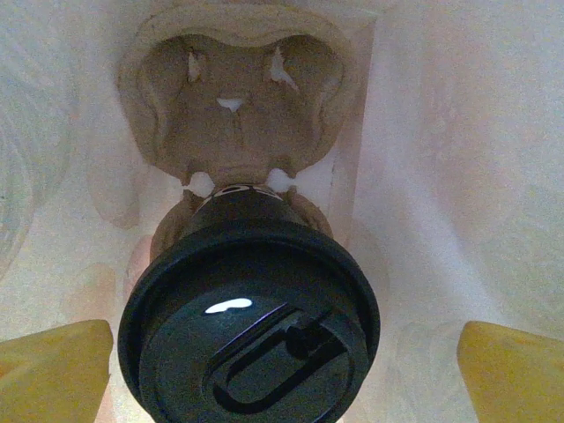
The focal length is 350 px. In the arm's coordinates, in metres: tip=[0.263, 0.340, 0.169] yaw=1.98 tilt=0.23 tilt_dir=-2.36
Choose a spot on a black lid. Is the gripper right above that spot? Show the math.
Black lid: at (251, 322)
Spot straight below the gripper: (286, 338)
Gap right in the picture ≈ -0.007 m
Gap up in the picture ≈ 0.012 m
Picture right, in the arm's axes = (cos(yaw), sin(yaw)) = (cos(1.98), sin(1.98)) = (-0.398, 0.917)
Picture up, in the arm's axes = (-sin(yaw), cos(yaw)) = (-0.917, -0.398)
Move = gap right * picture right + gap up * picture up = -0.007 * (-0.398, 0.917) + 0.012 * (-0.917, -0.398) = (-0.008, -0.011) m
Target = tip + move = (0.263, 0.340) + (-0.008, -0.011) = (0.255, 0.329) m
Length of the move = sqrt((-0.008)^2 + (-0.011)^2) = 0.014 m
Lined up (within 0.02 m)? 0.014 < 0.02, so yes
